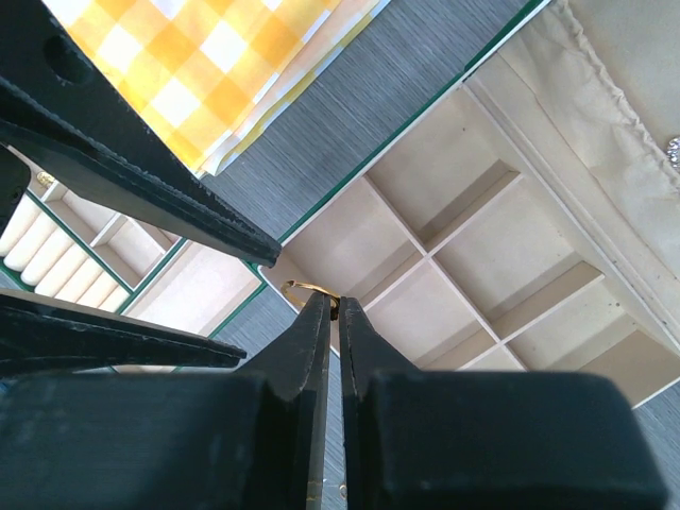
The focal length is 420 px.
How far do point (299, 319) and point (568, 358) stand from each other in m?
0.275

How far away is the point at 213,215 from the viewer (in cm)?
11.5

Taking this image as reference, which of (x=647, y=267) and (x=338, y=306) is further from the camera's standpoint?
(x=647, y=267)

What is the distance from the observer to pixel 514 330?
0.281 m

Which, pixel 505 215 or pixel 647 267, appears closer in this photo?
pixel 647 267

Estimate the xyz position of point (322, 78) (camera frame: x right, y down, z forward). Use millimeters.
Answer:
(-13, -124, 290)

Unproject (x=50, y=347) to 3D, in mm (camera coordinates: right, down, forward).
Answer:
(-60, 19, 85)

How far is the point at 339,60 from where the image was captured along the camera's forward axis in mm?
286

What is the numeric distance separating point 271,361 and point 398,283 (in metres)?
0.205

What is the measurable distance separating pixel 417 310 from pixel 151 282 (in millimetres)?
204

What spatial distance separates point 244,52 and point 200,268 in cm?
16.3

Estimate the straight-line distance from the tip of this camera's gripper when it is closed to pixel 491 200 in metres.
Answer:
0.159

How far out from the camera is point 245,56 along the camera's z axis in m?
0.286

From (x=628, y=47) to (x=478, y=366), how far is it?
0.231 meters

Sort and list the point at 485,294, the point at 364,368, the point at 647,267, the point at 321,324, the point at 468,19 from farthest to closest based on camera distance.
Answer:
1. the point at 485,294
2. the point at 468,19
3. the point at 647,267
4. the point at 321,324
5. the point at 364,368

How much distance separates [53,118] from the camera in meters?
0.081

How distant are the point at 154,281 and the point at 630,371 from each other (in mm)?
347

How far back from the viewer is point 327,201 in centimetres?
25.3

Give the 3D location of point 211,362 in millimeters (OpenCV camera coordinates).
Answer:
(-38, 31, 120)

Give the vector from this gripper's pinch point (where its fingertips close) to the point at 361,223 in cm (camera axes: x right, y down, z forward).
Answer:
(1.8, -4.1, 15.7)

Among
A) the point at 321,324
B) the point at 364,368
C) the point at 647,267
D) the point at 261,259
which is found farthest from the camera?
the point at 647,267

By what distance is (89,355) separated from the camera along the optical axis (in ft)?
0.302

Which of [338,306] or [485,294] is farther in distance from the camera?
[485,294]

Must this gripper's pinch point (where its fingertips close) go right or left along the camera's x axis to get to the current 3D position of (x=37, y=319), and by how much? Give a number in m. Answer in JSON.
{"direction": "left", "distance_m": 0.059}

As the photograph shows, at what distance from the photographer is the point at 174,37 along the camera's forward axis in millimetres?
286

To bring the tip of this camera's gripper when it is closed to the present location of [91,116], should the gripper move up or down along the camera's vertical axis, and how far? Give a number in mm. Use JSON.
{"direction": "up", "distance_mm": 47}

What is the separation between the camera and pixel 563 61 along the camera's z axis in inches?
7.27
